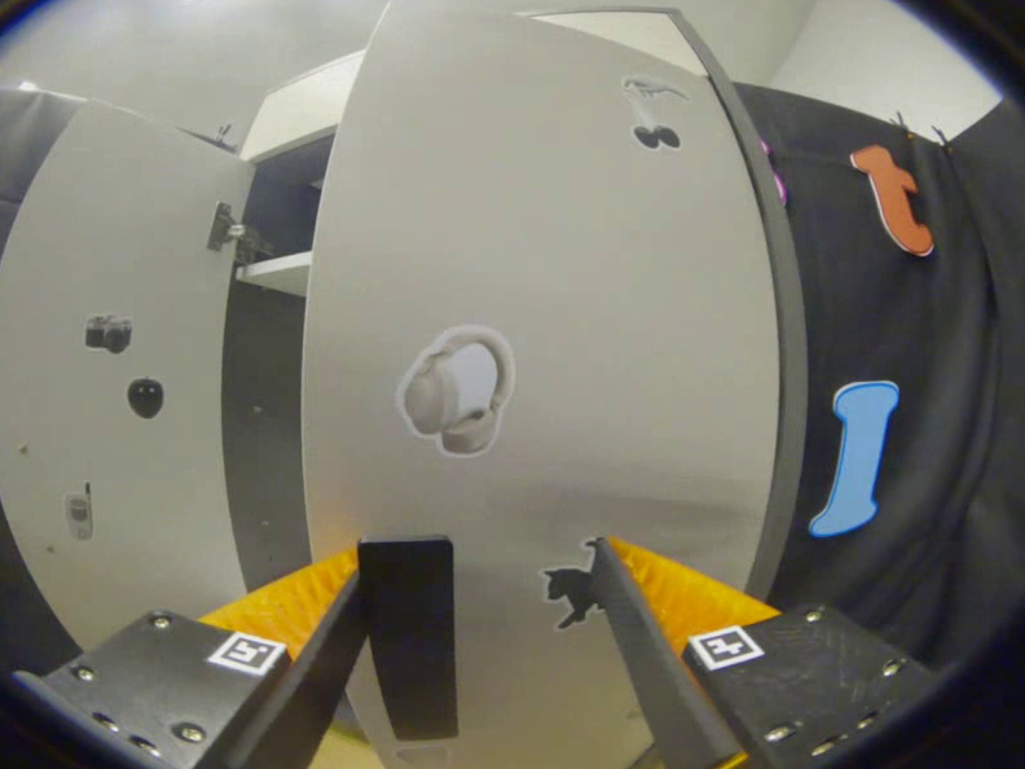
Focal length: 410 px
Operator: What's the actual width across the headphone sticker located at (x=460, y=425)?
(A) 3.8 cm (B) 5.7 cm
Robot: (A)
